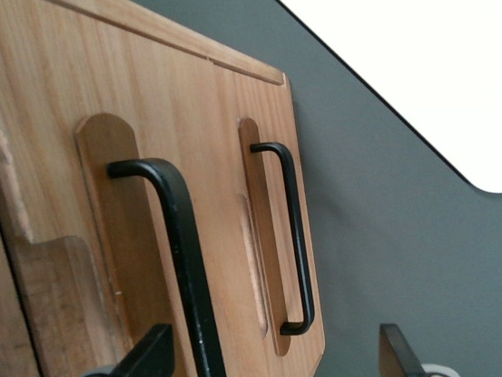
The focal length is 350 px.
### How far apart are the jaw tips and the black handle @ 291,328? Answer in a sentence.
Distance from the claw tips to the black handle @ 291,328 is estimated at 16 centimetres.

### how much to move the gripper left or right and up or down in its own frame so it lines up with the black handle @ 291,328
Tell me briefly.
Move 1 centimetre to the right and 7 centimetres down.

